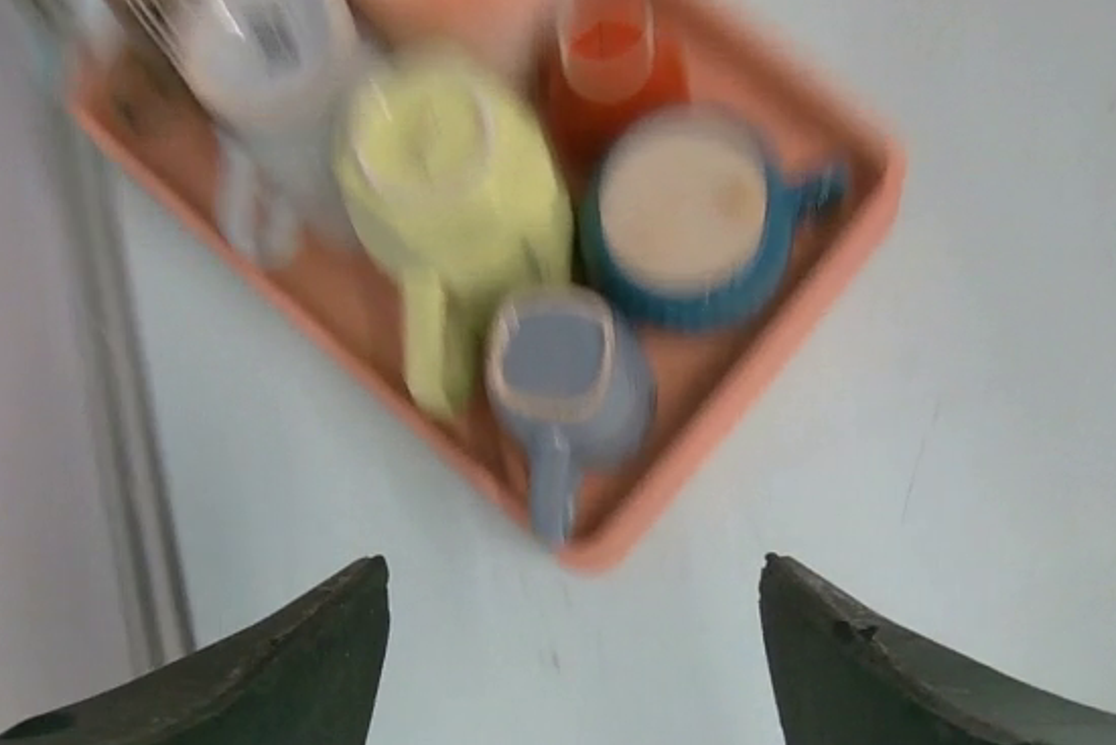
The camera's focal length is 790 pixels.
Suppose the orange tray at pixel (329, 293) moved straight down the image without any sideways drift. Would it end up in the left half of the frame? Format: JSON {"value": "yes"}
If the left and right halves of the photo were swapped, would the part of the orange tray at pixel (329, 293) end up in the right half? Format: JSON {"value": "yes"}
